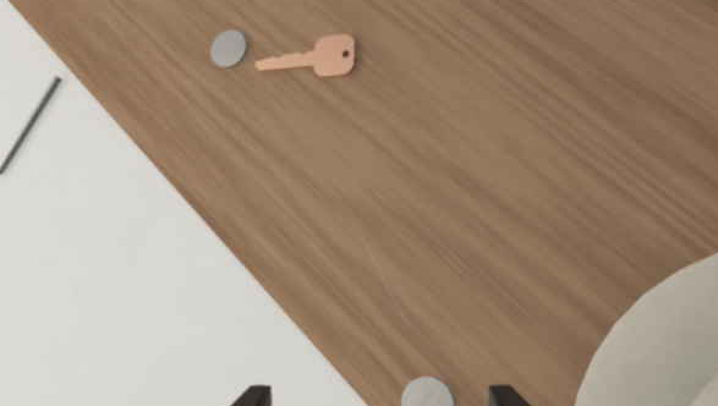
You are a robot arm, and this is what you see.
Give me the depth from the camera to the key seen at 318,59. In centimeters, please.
28.7
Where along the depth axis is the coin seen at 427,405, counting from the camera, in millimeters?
241
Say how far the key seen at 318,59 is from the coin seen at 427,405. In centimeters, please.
17.1
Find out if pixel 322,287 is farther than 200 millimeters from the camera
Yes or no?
yes
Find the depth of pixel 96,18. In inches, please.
13.6
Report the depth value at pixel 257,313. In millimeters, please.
278
